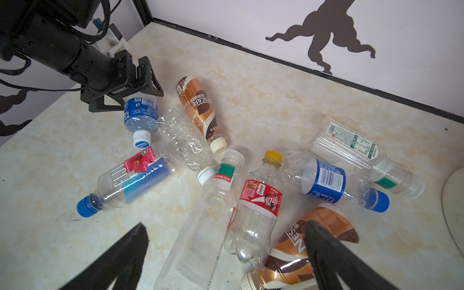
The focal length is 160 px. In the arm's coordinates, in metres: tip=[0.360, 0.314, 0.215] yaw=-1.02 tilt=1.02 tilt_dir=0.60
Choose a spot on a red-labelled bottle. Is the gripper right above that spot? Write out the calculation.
Red-labelled bottle: at (258, 205)
Spot straight below the gripper: (232, 237)
Error right in the image ≈ 0.039 m
Error up in the image ≈ 0.036 m
Image right, in the arm's axes = (cos(yaw), sin(yaw)) = (cos(-1.02), sin(-1.02)) = (0.523, -0.852)
Image up, in the arm's axes = (-sin(yaw), cos(yaw)) = (0.852, 0.523)
Move = error right · image right + error up · image up = 0.039 · (0.523, -0.852) + 0.036 · (0.852, 0.523) = (0.051, -0.014) m
Goal = tip + move = (0.360, 0.314) + (0.051, -0.014) = (0.411, 0.300) m
Distance to move = √(0.051² + (-0.014)²) = 0.053 m
Lined up (within 0.02 m)? 0.053 ≥ 0.02, so no
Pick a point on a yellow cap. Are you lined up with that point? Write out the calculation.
Yellow cap: at (272, 156)
Spot straight below the gripper: (232, 237)
Error right in the image ≈ 0.074 m
Error up in the image ≈ 0.112 m
Image right, in the arm's axes = (cos(yaw), sin(yaw)) = (cos(-1.02), sin(-1.02)) = (0.523, -0.852)
Image up, in the arm's axes = (-sin(yaw), cos(yaw)) = (0.852, 0.523)
Move = error right · image right + error up · image up = 0.074 · (0.523, -0.852) + 0.112 · (0.852, 0.523) = (0.134, -0.004) m
Goal = tip + move = (0.360, 0.314) + (0.134, -0.004) = (0.494, 0.310) m
Distance to move = √(0.134² + (-0.004)²) = 0.134 m
Lined up (within 0.02 m)? 0.134 ≥ 0.02, so no
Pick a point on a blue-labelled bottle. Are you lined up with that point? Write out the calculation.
Blue-labelled bottle: at (141, 112)
Spot straight below the gripper: (232, 237)
Error right in the image ≈ -0.156 m
Error up in the image ≈ 0.185 m
Image right, in the arm's axes = (cos(yaw), sin(yaw)) = (cos(-1.02), sin(-1.02)) = (0.523, -0.852)
Image up, in the arm's axes = (-sin(yaw), cos(yaw)) = (0.852, 0.523)
Move = error right · image right + error up · image up = -0.156 · (0.523, -0.852) + 0.185 · (0.852, 0.523) = (0.076, 0.230) m
Goal = tip + move = (0.360, 0.314) + (0.076, 0.230) = (0.436, 0.544) m
Distance to move = √(0.076² + 0.230²) = 0.242 m
Lined up (within 0.02 m)? 0.242 ≥ 0.02, so no
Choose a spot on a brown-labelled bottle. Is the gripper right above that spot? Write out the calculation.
Brown-labelled bottle: at (198, 108)
Spot straight below the gripper: (232, 237)
Error right in the image ≈ -0.059 m
Error up in the image ≈ 0.208 m
Image right, in the arm's axes = (cos(yaw), sin(yaw)) = (cos(-1.02), sin(-1.02)) = (0.523, -0.852)
Image up, in the arm's axes = (-sin(yaw), cos(yaw)) = (0.852, 0.523)
Move = error right · image right + error up · image up = -0.059 · (0.523, -0.852) + 0.208 · (0.852, 0.523) = (0.146, 0.159) m
Goal = tip + move = (0.360, 0.314) + (0.146, 0.159) = (0.506, 0.473) m
Distance to move = √(0.146² + 0.159²) = 0.216 m
Lined up (within 0.02 m)? 0.216 ≥ 0.02, so no
